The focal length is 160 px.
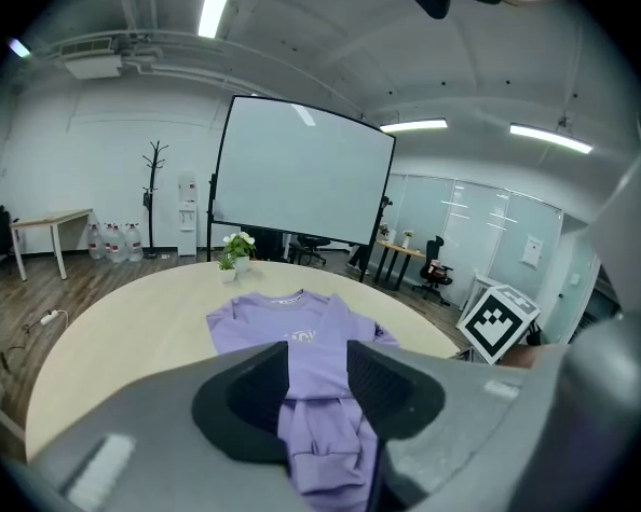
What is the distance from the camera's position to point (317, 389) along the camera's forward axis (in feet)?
0.62

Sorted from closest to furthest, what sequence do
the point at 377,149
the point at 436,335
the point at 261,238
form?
the point at 436,335, the point at 377,149, the point at 261,238

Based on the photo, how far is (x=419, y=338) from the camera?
15.54 inches

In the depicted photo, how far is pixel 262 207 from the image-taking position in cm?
102.9

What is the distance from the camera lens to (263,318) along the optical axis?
0.35m

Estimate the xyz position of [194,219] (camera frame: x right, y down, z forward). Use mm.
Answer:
(-1941, -588, 2122)

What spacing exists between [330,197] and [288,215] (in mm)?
315

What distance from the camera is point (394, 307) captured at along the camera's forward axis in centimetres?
55.7

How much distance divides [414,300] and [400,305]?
236.9cm

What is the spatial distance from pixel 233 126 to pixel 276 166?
0.40 meters

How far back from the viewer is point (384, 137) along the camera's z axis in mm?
1025

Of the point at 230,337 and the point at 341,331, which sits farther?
the point at 341,331

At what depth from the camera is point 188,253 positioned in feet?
7.21

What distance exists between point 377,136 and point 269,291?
4.126 ft

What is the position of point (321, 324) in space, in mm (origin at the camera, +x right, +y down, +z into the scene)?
(2, 168, 377)

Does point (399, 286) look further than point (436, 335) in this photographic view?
Yes

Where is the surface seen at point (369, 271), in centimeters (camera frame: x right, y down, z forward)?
(107.5, 32.7, 348.3)

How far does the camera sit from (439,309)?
7.552 ft

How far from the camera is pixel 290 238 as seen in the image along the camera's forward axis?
3.15 metres

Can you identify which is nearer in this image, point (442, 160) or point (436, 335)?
point (436, 335)

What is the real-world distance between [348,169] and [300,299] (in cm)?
97.4

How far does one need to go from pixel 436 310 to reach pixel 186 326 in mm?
3027

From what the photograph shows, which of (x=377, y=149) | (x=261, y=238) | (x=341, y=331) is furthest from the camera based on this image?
(x=261, y=238)
